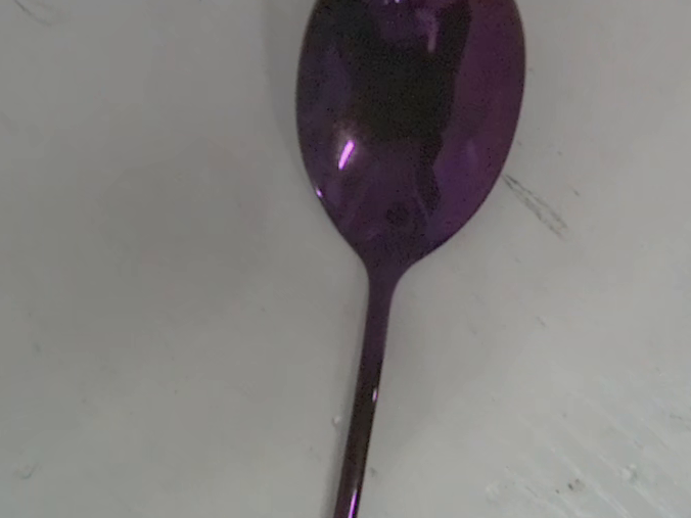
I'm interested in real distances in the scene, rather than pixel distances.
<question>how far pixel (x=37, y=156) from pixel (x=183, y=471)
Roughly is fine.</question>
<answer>7 cm.</answer>
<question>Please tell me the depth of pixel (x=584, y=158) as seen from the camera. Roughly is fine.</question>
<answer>14 cm.</answer>
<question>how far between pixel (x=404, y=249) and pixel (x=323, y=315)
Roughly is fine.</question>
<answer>2 cm.</answer>
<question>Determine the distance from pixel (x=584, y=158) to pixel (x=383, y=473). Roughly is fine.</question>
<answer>7 cm.</answer>
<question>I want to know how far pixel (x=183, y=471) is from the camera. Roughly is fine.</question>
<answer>14 cm.</answer>
